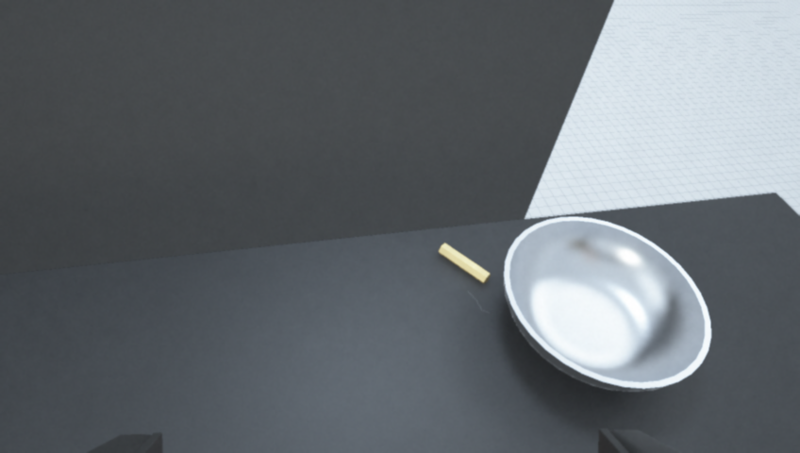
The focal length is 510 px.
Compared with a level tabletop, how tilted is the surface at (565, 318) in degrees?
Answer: 0°.
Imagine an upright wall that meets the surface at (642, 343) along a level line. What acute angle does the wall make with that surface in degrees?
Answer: 61°.
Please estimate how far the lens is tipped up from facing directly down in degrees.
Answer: 43°.
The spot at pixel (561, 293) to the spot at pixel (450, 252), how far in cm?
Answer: 7.7 centimeters.
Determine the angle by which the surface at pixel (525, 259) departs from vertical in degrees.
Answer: 35°.
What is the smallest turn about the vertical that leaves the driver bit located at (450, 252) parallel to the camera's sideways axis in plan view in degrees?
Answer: 40°.
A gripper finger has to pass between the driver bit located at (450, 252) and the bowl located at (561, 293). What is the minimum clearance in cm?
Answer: 1.7 centimeters.
